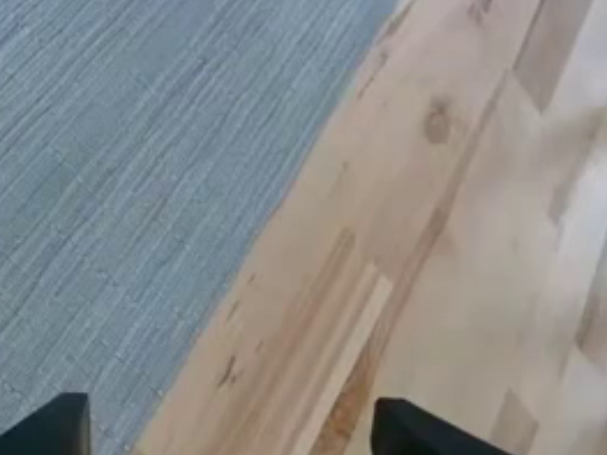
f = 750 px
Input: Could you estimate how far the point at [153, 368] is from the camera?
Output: approximately 10 inches
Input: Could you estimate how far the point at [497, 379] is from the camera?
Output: approximately 16 inches
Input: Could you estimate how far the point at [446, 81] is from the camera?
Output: approximately 18 inches
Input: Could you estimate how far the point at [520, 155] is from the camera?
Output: approximately 19 inches
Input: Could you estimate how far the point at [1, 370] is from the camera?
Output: approximately 9 inches
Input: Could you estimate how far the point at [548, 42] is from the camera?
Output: approximately 22 inches
